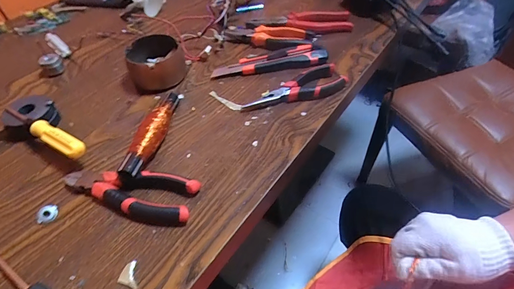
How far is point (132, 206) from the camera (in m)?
0.336
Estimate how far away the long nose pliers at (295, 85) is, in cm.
45.3
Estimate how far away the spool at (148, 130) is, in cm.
39.9
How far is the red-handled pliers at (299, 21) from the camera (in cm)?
57.0
